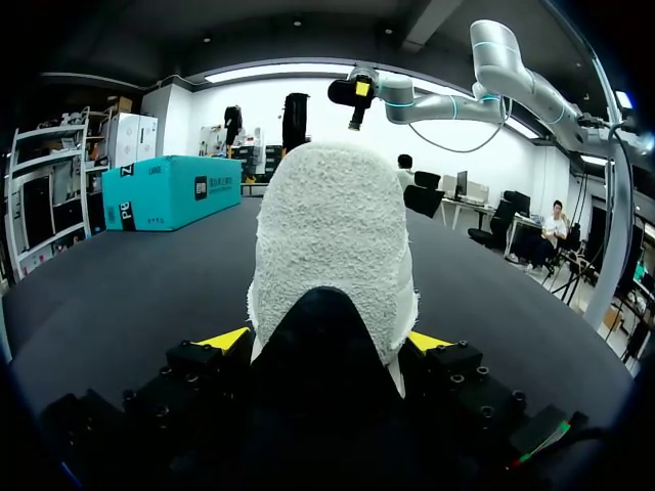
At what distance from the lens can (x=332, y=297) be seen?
6.8cm

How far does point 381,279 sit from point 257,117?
3.548m

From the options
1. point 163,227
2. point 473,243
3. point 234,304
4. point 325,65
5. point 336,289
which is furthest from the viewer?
point 325,65

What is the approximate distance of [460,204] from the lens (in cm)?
260.1

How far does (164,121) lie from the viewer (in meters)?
2.138

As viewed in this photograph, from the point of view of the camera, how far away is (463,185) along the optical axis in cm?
257.0

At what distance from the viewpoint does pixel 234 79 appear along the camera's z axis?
2.422 metres

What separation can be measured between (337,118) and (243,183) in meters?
1.655

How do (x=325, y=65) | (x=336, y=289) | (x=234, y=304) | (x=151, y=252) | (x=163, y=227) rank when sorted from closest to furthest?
(x=336, y=289)
(x=234, y=304)
(x=151, y=252)
(x=163, y=227)
(x=325, y=65)

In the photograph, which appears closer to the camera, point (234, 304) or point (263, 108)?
point (234, 304)

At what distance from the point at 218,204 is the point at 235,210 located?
56 mm

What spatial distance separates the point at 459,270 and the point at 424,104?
570 mm

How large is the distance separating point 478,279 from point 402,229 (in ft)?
0.863

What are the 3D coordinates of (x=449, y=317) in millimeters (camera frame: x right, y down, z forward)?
(116, 62, 172)

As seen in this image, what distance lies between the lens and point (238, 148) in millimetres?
2483

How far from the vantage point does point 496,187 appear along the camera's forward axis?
2963mm

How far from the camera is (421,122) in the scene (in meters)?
2.702

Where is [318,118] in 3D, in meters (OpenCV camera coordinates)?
(-0.095, -1.958, 2.753)

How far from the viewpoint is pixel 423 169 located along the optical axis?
2.943m

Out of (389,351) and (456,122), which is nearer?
(389,351)

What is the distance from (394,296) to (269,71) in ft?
11.367

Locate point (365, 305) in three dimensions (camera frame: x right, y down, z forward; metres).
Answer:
(0.014, 0.019, 0.073)

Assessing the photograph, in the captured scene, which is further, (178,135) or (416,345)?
(178,135)
